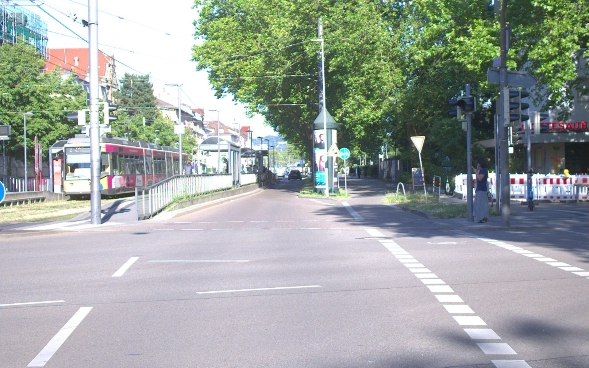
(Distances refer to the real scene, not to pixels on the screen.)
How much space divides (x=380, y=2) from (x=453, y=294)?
5532cm

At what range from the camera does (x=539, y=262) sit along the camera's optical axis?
1481 centimetres

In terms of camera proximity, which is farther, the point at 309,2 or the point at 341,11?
the point at 309,2

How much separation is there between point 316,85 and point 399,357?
6763 cm

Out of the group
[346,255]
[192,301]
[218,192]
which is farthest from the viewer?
[218,192]

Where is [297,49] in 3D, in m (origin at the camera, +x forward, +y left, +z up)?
(73.44, -0.32, 9.10)

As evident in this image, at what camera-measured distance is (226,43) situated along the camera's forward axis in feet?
261

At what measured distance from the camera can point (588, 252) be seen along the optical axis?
53.6 ft

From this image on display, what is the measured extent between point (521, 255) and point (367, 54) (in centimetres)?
4848

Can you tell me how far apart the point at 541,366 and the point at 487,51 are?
35836mm

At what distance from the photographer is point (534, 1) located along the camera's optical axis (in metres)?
41.8

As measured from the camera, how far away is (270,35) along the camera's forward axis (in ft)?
242

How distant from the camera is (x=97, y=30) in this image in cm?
2776

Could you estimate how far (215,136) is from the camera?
6356 centimetres

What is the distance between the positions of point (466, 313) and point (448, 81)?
55.9 m

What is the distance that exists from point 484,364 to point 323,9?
62.5 meters

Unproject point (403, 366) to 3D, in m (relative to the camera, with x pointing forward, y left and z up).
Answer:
(7.68, -0.81, -1.35)

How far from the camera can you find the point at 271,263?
583 inches

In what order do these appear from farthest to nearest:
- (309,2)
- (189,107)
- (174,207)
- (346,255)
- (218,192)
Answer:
(309,2) > (218,192) > (189,107) > (174,207) > (346,255)

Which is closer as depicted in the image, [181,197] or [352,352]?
[352,352]

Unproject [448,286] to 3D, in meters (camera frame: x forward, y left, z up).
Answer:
(11.84, -1.76, -1.19)

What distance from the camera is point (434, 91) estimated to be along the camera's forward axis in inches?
2555
